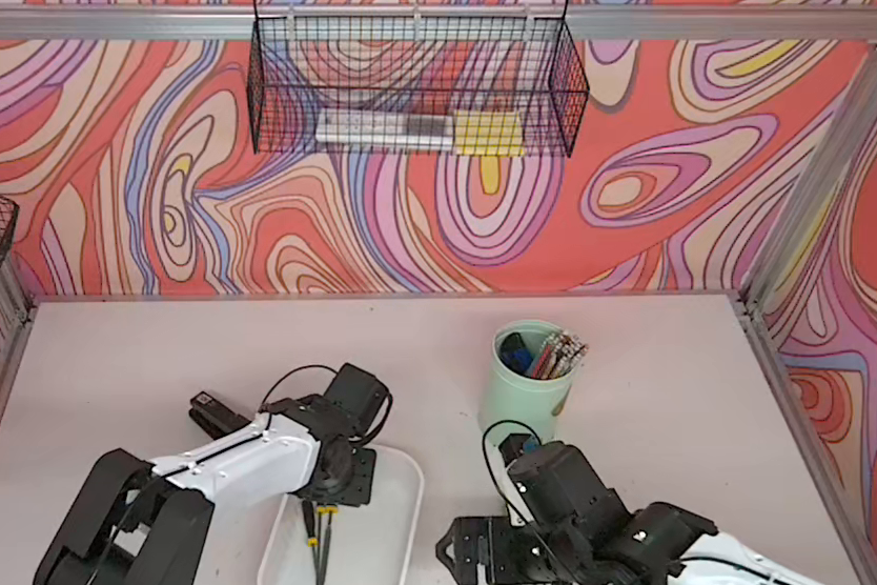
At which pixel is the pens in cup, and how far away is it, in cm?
(562, 349), 91.8 cm
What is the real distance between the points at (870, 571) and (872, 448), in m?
0.16
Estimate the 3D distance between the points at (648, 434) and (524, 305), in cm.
27.9
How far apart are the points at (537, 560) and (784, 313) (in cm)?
75.9
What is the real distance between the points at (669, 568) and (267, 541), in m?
0.47
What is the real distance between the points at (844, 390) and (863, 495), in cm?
14.1
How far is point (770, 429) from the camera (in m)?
1.07
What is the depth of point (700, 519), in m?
0.60
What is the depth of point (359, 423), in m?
0.81
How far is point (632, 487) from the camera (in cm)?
101.6
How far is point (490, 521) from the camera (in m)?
0.74
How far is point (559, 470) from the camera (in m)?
0.64
